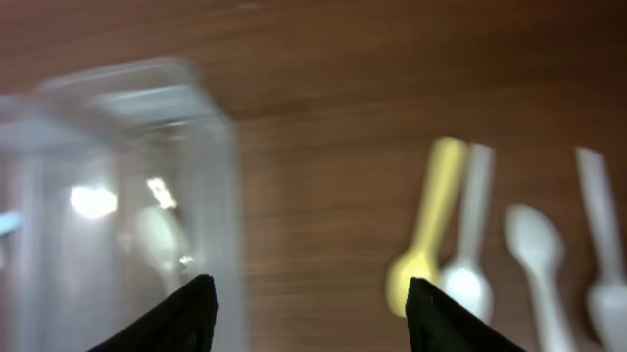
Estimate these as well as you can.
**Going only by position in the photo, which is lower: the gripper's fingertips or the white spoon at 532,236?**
The gripper's fingertips are lower in the photo.

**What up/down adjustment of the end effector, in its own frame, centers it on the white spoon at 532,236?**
In the gripper's frame, the vertical correction needed to align with the white spoon at 532,236 is 8.5 centimetres down.

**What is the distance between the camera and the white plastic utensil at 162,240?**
31.2 centimetres or so.

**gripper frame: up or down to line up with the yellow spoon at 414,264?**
In the tool frame, the vertical direction toward the yellow spoon at 414,264 is down.

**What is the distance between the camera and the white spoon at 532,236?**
26.4 centimetres or so.

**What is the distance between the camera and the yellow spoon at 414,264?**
27.0 centimetres or so.

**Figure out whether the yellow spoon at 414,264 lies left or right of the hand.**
Right, no doubt.

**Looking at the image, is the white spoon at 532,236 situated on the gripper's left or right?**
Right, judging by the image.

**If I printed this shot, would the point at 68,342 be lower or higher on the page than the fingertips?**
In the shot, the point at 68,342 appears lower than the fingertips.

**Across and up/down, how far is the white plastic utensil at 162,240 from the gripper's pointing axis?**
Move 14.8 centimetres to the left and 11.7 centimetres down.

